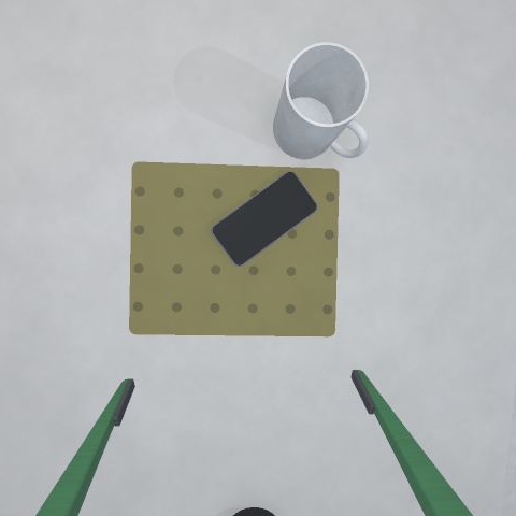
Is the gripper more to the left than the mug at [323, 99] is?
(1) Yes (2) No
1
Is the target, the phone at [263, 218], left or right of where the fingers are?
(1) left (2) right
2
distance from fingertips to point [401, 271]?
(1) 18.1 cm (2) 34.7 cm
2
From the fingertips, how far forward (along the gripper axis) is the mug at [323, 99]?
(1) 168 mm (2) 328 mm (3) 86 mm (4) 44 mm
2
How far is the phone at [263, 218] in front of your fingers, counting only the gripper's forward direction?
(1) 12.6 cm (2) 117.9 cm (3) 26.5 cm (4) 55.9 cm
3
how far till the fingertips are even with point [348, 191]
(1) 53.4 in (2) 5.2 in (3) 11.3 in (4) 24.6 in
3
